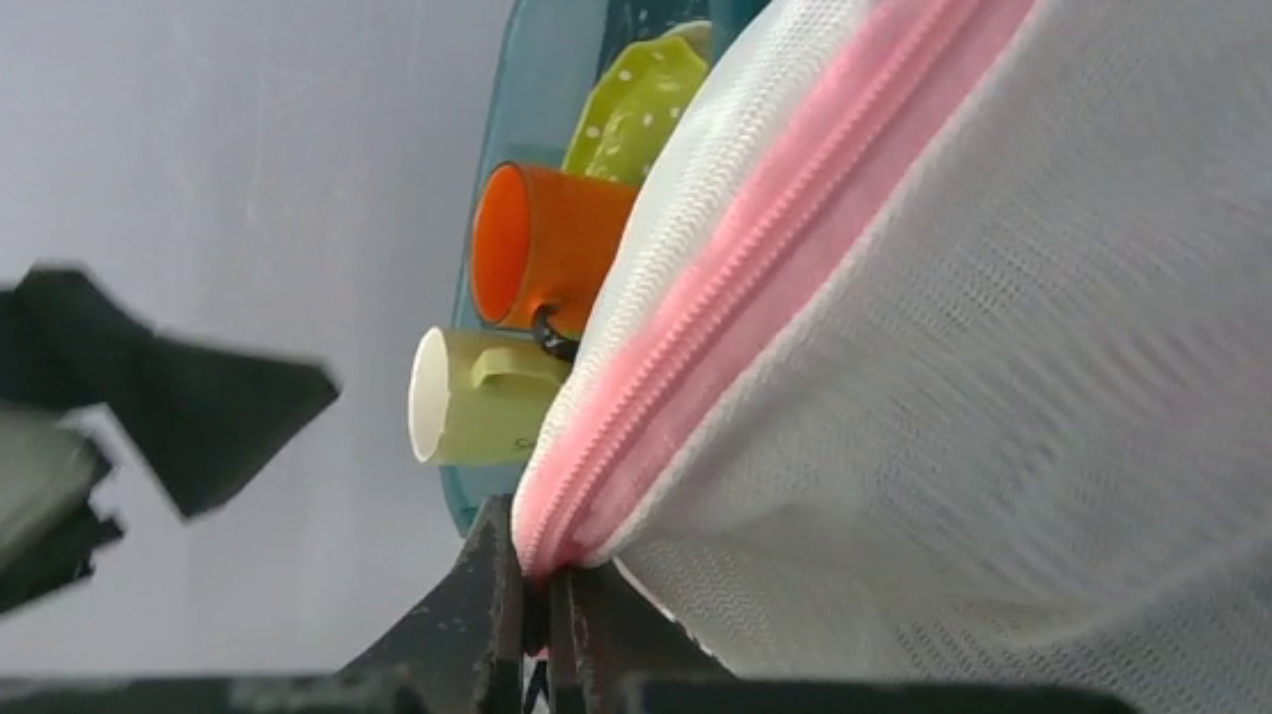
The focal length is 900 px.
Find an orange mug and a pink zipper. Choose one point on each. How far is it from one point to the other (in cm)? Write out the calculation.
Orange mug: at (549, 226), depth ≈ 44.8 cm
Pink zipper: at (942, 26), depth ≈ 9.9 cm
Offset in the image plane ≈ 6.2 cm
Depth offset = 44.8 - 9.9 = 34.9 cm
Distance = sqrt(offset in the image plane^2 + depth offset^2) = sqrt(6.2^2 + 34.9^2) = 35.4 cm
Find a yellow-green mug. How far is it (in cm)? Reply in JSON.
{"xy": [483, 386], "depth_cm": 51.4}
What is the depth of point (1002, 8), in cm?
10.1
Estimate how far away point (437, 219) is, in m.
0.68
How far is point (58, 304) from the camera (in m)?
0.29
